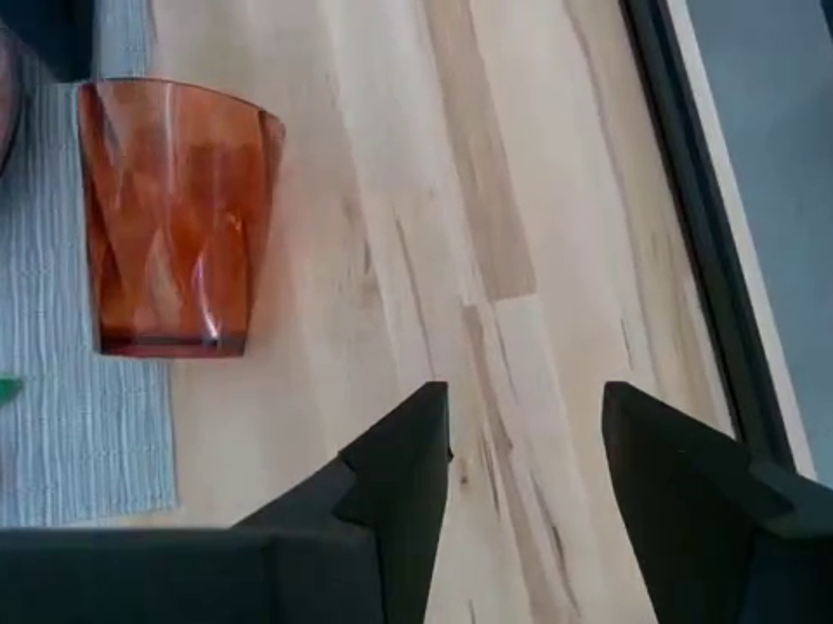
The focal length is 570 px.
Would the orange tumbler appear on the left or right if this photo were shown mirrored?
right

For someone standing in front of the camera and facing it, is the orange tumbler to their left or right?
right

